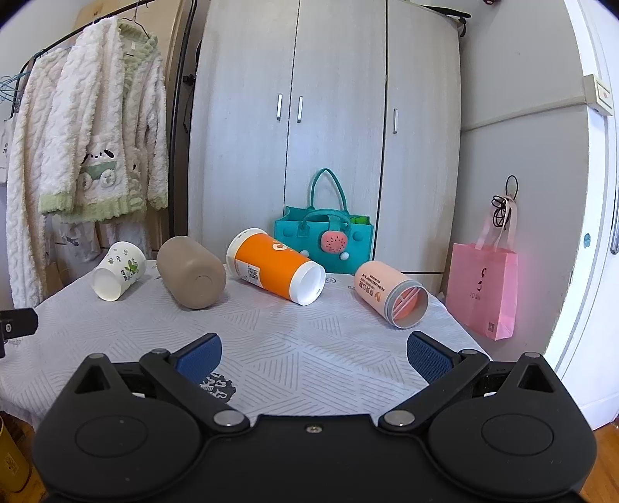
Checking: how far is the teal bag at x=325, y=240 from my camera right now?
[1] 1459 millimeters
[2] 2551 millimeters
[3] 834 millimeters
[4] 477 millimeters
3
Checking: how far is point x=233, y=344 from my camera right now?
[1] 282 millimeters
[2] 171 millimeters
1
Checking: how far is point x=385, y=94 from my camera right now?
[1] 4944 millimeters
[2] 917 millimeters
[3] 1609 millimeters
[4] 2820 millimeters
2
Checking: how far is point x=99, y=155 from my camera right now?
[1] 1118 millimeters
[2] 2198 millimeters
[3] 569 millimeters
3
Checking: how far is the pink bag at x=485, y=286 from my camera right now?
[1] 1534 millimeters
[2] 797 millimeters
2
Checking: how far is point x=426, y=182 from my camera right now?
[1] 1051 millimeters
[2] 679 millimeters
1
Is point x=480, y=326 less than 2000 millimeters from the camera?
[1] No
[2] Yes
2
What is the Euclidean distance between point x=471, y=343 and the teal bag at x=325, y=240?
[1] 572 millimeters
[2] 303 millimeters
1
